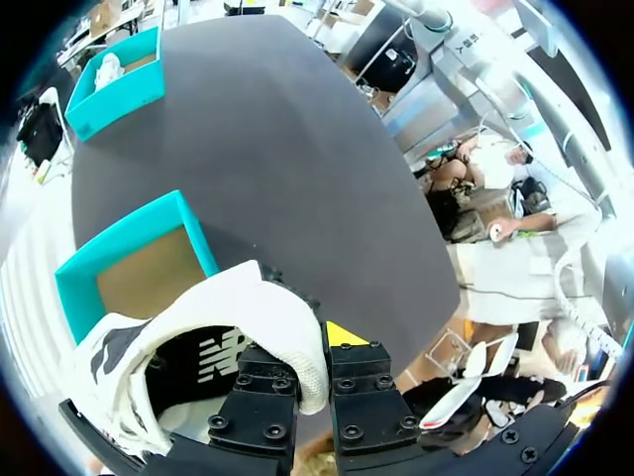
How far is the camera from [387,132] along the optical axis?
62.4 cm

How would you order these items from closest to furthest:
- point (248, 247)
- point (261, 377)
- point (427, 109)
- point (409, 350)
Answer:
point (261, 377)
point (248, 247)
point (409, 350)
point (427, 109)

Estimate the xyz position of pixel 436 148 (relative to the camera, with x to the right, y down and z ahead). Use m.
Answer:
(0.610, -0.478, 0.849)

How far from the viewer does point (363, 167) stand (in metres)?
0.548

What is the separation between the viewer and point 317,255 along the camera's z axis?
453 millimetres

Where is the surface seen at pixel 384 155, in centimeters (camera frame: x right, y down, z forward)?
(21.9, -27.6, 59.2)

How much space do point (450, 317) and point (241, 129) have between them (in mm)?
866

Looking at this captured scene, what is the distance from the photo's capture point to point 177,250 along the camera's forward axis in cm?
34.2

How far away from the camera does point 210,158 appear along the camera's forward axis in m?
0.399

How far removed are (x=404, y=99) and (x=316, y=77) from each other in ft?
1.597

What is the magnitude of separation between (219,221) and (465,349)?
238.2 cm

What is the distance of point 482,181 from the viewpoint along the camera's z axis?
128.5 centimetres

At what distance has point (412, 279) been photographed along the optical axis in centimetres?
54.6

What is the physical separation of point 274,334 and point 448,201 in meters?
2.033

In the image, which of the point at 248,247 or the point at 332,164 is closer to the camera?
the point at 248,247

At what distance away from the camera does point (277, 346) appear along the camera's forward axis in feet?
0.219

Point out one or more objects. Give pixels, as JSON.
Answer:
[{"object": "sneaker", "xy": [199, 347]}, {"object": "shoebox", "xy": [130, 243]}]

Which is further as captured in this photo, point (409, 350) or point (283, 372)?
point (409, 350)
